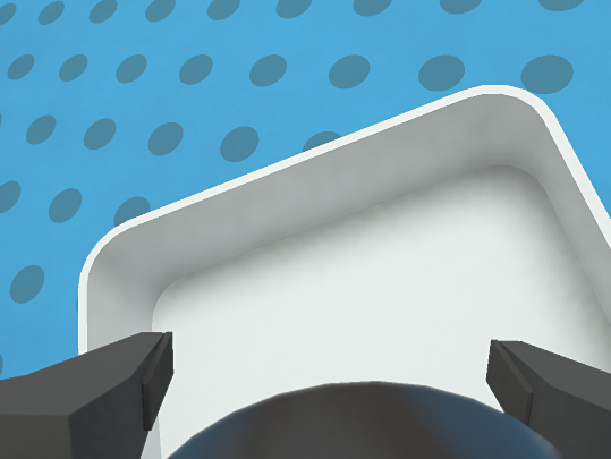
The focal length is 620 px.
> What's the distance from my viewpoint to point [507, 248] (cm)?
~23.5 cm
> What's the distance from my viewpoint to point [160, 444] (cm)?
~24.6 cm
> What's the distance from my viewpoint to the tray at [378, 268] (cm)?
~24.9 cm
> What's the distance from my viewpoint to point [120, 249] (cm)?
~24.9 cm
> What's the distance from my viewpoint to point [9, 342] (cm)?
~30.1 cm
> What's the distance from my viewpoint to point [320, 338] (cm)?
~24.4 cm
